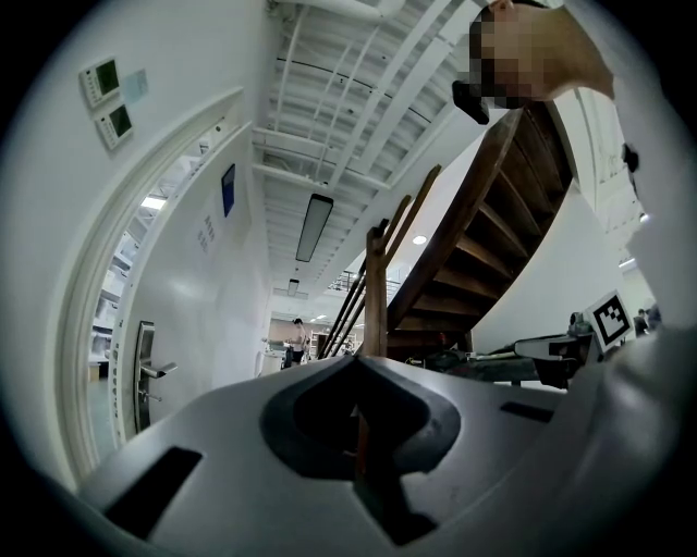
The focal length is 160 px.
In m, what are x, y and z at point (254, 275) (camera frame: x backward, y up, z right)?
(-1.933, 0.020, -1.254)

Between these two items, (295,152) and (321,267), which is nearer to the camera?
(295,152)

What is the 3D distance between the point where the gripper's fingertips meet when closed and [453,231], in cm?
106.8

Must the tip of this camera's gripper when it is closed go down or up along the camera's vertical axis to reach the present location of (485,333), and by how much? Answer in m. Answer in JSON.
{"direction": "down", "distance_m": 0.612}

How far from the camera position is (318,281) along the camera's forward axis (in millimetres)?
3891

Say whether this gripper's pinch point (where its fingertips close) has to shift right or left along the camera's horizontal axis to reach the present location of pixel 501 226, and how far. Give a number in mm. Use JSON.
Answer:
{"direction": "right", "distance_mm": 1075}

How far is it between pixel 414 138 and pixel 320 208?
96.1 centimetres

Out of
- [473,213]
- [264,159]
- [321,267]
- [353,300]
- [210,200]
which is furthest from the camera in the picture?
[321,267]

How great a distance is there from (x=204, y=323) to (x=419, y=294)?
1.372m

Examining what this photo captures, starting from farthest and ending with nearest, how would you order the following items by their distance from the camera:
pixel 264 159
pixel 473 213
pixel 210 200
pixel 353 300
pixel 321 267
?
pixel 321 267 → pixel 353 300 → pixel 264 159 → pixel 473 213 → pixel 210 200

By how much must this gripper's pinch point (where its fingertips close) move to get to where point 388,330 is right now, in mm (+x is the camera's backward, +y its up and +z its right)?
(-1274, -410, 309)

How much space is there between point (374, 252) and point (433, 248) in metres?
0.648

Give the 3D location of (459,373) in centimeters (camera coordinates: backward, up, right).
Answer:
(-65.7, -47.5, 52.6)

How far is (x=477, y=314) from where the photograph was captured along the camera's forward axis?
1558 millimetres

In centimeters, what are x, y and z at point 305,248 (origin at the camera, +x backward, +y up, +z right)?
(-196.3, 35.5, -57.1)

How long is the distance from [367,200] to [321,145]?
85.0cm

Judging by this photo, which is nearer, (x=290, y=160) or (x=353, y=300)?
(x=290, y=160)

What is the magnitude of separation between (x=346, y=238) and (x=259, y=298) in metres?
1.797

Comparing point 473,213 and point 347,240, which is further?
point 347,240

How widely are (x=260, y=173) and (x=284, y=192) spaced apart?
37.5 centimetres

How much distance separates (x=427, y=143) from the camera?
0.843 meters

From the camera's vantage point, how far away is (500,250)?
1.166 meters

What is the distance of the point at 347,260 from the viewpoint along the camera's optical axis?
249.8 centimetres

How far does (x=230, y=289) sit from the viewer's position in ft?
3.662

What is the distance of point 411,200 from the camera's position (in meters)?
1.318

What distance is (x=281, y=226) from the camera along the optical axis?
211.5 centimetres

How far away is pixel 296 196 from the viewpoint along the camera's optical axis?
163.2cm
